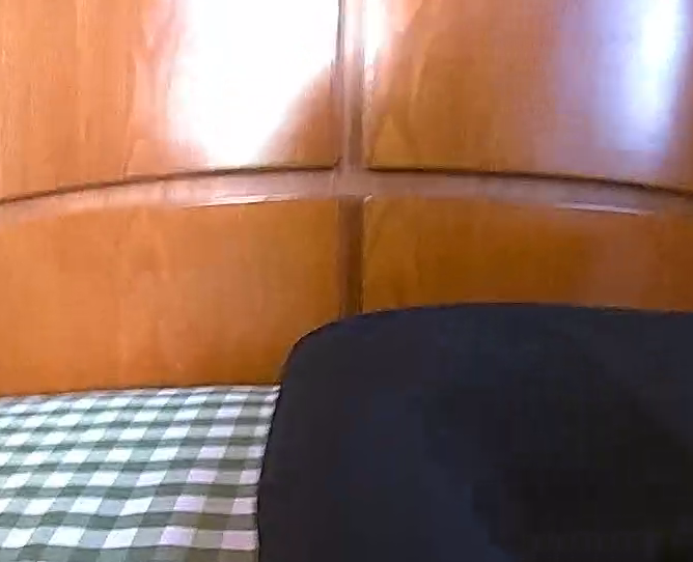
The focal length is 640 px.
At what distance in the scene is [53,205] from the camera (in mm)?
490

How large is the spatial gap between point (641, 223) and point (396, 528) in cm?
40.2

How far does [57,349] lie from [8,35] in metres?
0.280

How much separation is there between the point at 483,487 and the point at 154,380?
391 mm

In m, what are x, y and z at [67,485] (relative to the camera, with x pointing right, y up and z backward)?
(-0.163, -0.108, -0.328)

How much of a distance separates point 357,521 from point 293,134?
1.169 ft

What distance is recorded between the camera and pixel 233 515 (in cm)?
29.3

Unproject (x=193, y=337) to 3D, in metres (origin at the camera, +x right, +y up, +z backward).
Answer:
(-0.124, -0.042, -0.509)

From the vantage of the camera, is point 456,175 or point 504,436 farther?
point 456,175

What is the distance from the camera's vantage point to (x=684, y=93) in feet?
1.503

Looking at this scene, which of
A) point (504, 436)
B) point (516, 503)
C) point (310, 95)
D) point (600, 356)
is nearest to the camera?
point (516, 503)

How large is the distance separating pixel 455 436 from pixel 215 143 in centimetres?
34.3

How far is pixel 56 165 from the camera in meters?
0.484

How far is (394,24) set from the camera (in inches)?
18.10

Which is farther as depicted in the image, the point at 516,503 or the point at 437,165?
the point at 437,165

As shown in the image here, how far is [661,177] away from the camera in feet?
1.552

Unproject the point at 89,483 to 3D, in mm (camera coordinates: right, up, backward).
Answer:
(-149, -107, -330)

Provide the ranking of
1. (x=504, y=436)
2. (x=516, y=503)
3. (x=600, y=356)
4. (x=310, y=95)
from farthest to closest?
(x=310, y=95) > (x=600, y=356) > (x=504, y=436) > (x=516, y=503)

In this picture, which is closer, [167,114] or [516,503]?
[516,503]

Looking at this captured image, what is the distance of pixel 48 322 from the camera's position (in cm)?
50.8

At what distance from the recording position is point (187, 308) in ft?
1.655

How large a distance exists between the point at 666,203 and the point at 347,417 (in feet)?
1.230

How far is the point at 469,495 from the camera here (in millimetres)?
179
